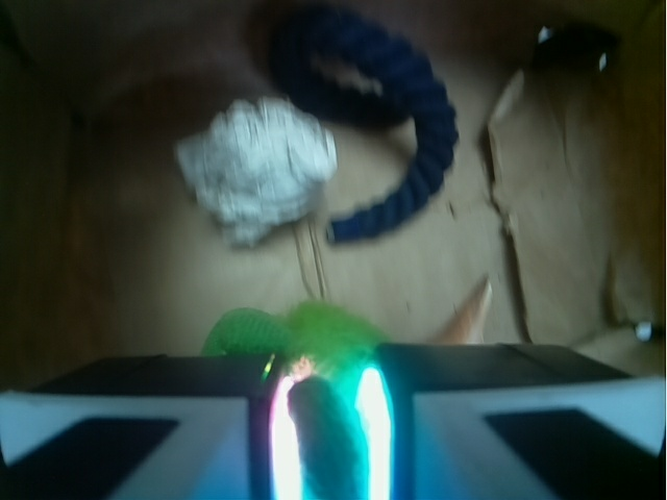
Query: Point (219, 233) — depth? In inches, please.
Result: 6.1 inches
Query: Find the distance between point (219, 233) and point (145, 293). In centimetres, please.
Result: 4.1 centimetres
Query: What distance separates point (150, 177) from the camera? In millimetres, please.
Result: 155 millimetres
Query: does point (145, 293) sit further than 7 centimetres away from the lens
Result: yes
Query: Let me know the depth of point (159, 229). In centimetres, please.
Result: 15.1 centimetres
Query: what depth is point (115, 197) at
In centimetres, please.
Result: 15.2 centimetres
